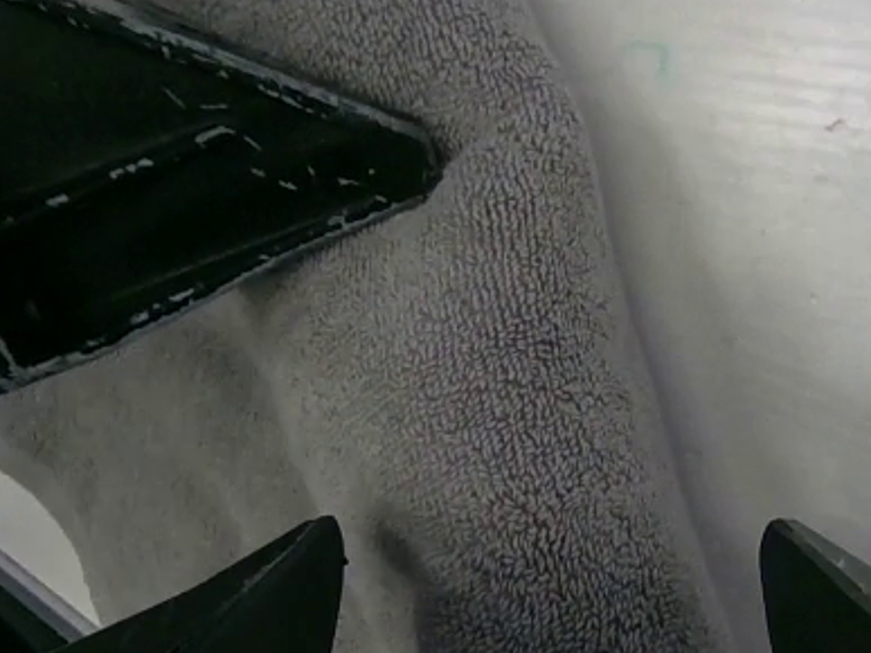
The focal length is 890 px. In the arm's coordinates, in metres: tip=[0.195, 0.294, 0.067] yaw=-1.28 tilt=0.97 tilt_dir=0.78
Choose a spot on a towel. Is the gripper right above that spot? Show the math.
Towel: pixel (433, 381)
Where the gripper would land: (550, 541)
Error right in the picture ~ -0.022 m
Error up in the picture ~ 0.027 m
Picture right, in the arm's axes = (cos(yaw), sin(yaw)) = (cos(-1.28), sin(-1.28)) = (0.287, -0.958)
Picture up, in the arm's axes = (-sin(yaw), cos(yaw)) = (0.958, 0.287)
Move = error right * picture right + error up * picture up = -0.022 * (0.287, -0.958) + 0.027 * (0.958, 0.287) = (0.020, 0.029) m
Goal = tip + move = (0.195, 0.294) + (0.020, 0.029) = (0.215, 0.323) m
Length of the move = sqrt(0.020**2 + 0.029**2) = 0.035 m
Lined up (within 0.02 m)? 0.035 >= 0.02, so no
